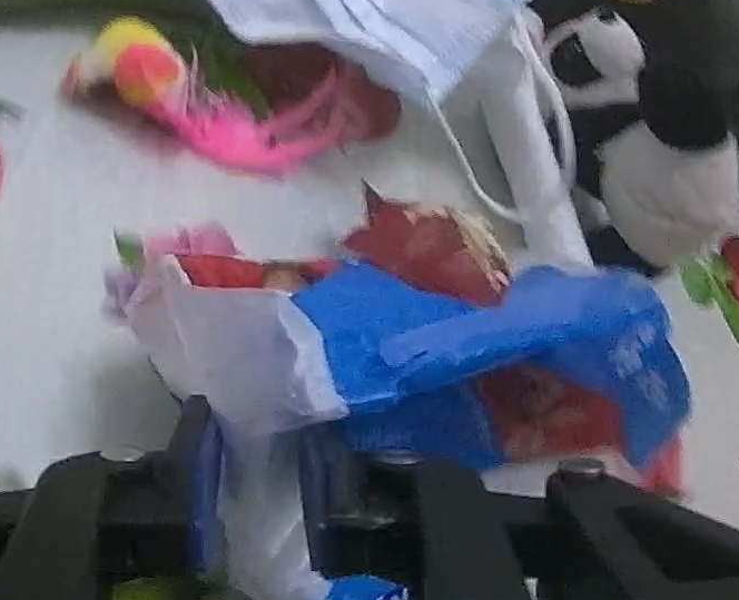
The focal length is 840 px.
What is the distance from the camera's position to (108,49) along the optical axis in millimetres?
243

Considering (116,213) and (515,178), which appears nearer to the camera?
(116,213)

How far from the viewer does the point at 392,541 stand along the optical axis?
0.100 m

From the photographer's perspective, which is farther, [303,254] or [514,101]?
[514,101]

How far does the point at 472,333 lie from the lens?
154 mm

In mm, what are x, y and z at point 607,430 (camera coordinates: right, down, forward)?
(58, 32, 197)

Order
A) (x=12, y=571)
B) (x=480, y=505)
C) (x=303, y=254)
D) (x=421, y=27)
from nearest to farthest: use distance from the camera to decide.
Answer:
1. (x=12, y=571)
2. (x=480, y=505)
3. (x=303, y=254)
4. (x=421, y=27)

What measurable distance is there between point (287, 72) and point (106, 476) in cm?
23.0

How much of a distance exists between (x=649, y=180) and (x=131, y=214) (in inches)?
7.01

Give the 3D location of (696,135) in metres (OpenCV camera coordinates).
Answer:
(0.116, -0.055, 0.274)

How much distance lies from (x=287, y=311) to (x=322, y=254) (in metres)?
0.124

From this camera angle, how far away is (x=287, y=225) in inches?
10.48

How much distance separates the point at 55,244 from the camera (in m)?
0.219

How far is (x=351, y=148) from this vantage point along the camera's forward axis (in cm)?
30.2

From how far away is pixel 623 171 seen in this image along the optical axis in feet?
0.958

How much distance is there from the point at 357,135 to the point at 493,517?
235 millimetres

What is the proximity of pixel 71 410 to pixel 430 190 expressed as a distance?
0.164m

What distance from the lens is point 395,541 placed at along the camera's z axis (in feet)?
0.327

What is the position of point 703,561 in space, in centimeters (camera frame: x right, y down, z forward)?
(3.7, 2.8, 8.2)

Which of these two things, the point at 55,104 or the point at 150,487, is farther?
the point at 55,104

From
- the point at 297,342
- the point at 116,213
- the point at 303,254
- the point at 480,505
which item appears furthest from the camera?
the point at 303,254

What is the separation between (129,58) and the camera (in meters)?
0.242

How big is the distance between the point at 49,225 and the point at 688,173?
0.697ft
